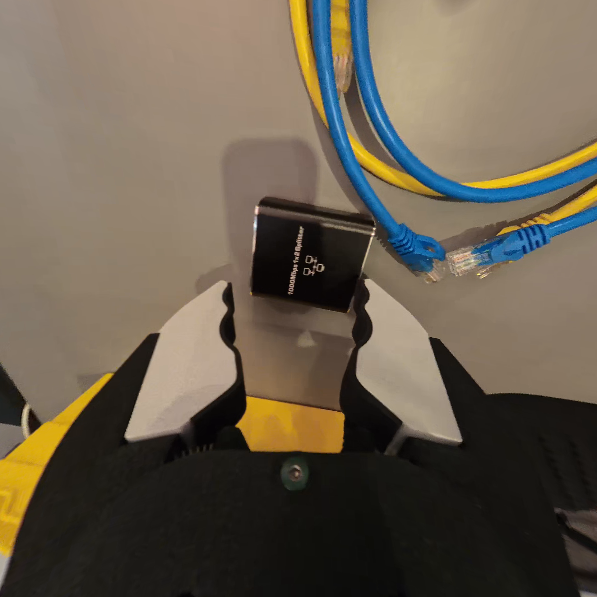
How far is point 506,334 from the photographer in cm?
16.3

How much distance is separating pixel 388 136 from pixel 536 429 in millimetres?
225

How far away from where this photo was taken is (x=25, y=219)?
15.3 centimetres

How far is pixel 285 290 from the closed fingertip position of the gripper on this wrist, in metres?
0.01

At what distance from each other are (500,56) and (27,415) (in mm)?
453

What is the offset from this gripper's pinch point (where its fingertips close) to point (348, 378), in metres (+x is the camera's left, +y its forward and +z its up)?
(-0.016, -0.068, -0.033)

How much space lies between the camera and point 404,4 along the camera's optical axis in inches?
3.68

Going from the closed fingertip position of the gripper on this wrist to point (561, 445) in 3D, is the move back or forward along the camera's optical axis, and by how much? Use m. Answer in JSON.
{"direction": "forward", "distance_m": 0.042}

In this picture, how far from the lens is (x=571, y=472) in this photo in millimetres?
203

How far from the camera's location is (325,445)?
187mm

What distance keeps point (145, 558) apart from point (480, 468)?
0.215 ft

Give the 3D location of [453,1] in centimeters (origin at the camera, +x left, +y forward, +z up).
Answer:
(-5.7, 9.2, 10.9)

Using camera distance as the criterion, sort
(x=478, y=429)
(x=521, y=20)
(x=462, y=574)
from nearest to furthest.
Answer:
(x=462, y=574), (x=478, y=429), (x=521, y=20)

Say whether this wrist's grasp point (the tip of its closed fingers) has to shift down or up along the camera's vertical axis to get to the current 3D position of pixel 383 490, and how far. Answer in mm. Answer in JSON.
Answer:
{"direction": "down", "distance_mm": 45}

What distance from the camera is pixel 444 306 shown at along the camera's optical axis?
15.7 cm

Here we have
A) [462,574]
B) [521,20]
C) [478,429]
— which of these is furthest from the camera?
[521,20]

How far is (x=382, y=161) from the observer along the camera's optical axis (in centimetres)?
12.0

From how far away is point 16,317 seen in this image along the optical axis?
0.20 meters

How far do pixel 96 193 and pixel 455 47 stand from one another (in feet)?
0.60

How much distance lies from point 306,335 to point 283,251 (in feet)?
0.24

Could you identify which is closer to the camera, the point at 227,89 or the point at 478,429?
the point at 478,429

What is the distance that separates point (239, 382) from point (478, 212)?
14.0 cm

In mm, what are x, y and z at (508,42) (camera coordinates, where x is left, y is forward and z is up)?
(-80, 96, 98)

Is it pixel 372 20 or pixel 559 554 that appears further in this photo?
pixel 372 20

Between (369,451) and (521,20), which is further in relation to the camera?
(521,20)

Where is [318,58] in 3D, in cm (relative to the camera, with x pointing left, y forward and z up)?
(-0.7, 8.6, 8.3)

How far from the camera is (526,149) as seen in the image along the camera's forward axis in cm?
11.2
